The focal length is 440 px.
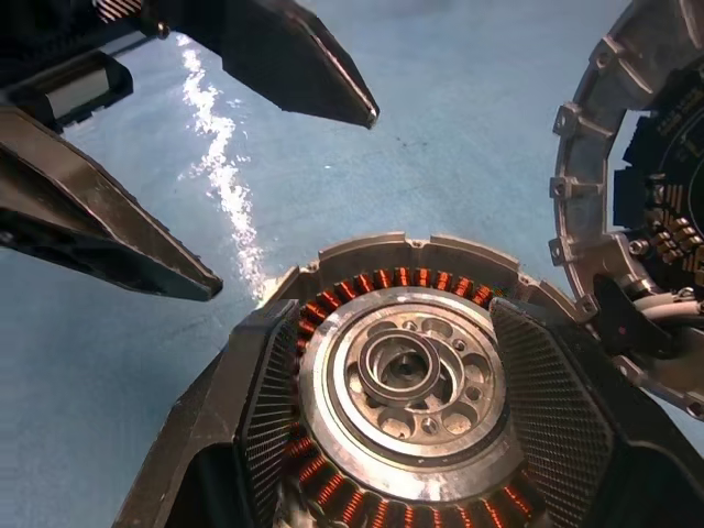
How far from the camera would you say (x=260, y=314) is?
0.294ft

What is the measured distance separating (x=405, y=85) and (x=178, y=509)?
30.8 centimetres

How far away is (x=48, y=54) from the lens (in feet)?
0.358

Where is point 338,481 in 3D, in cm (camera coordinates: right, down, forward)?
(-0.2, 4.4, 8.8)

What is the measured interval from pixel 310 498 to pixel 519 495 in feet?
0.133

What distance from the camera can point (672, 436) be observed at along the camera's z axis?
0.196ft

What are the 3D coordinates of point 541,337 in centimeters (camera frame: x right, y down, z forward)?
(3.6, 1.3, 7.9)

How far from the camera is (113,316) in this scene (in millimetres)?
180

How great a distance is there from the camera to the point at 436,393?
98mm

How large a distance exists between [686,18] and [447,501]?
0.104 m

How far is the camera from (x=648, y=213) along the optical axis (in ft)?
0.333

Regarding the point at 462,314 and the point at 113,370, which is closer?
the point at 462,314

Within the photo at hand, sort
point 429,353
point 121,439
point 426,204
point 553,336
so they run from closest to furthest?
point 553,336 < point 429,353 < point 121,439 < point 426,204

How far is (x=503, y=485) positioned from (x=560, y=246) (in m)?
0.067

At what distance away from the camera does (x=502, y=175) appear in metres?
0.235

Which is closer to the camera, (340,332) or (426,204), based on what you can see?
(340,332)

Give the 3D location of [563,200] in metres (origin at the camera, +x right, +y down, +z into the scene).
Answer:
(0.060, -0.018, 0.120)

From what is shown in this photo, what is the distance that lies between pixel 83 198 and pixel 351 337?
63 mm

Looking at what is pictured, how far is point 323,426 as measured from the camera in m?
0.094

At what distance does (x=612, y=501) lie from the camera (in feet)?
0.202

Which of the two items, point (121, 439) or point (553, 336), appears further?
point (121, 439)

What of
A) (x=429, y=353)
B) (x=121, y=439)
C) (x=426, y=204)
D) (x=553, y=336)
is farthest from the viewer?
(x=426, y=204)
